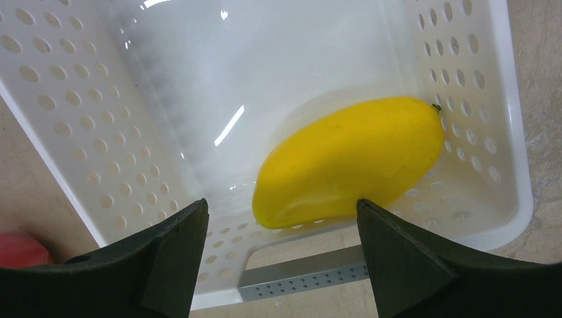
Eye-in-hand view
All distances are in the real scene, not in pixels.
[request] How far is the spot at (209, 24) to the spot at (191, 147)?
[reply] The segment joining the spot at (209, 24) and the spot at (191, 147) has a length of 0.088 m.
[request] distance camera the spot at (50, 125)
[reply] The image puts the spot at (50, 125) at a depth of 0.144 m.
[request] Between the spot at (44, 173) and the spot at (438, 47), which is nearer the lens?
[reply] Comparing how far the spot at (438, 47) and the spot at (44, 173) are from the camera, the nearer is the spot at (438, 47).
[request] Along the viewing direction, how far away is the spot at (191, 147)?
[reply] The z-distance from the camera to the spot at (191, 147) is 0.219 m.
[request] How far into the scene is the spot at (209, 24), counting from the camera?
[reply] Relative to the camera, the spot at (209, 24) sits at a depth of 0.188 m.
[request] distance camera the spot at (104, 289)
[reply] The camera's distance to the spot at (104, 289) comes out to 0.062 m.
[request] i need the depth for the spot at (370, 96)
[reply] The estimated depth of the spot at (370, 96) from the camera is 0.189 m.
